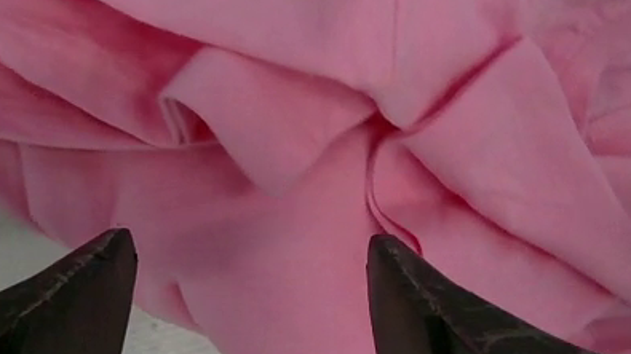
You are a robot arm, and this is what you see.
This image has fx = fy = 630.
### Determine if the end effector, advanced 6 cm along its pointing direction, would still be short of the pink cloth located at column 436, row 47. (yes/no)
Yes.

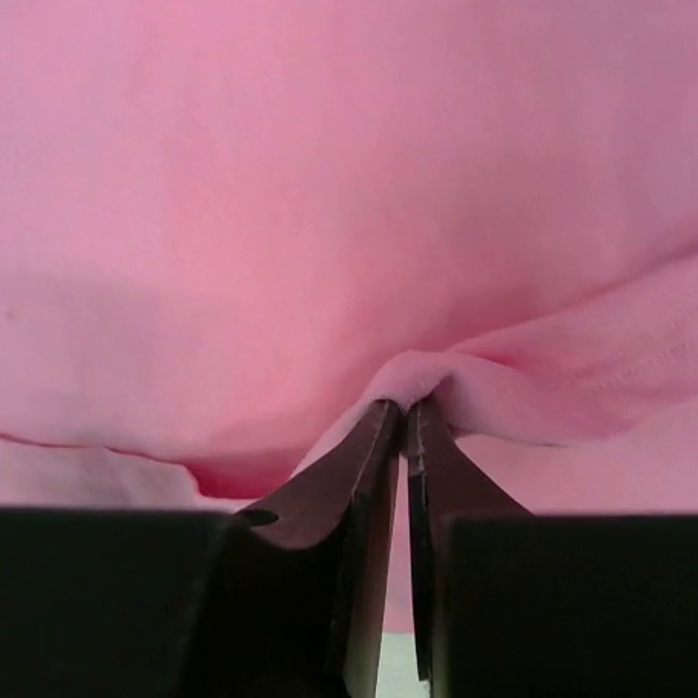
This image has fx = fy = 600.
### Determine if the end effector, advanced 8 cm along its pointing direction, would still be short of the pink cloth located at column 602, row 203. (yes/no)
No.

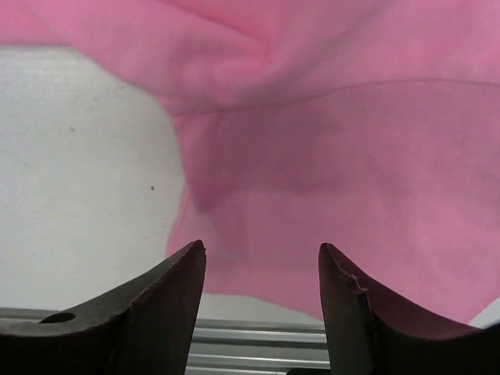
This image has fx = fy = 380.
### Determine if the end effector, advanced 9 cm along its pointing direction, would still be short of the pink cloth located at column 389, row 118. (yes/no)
No.

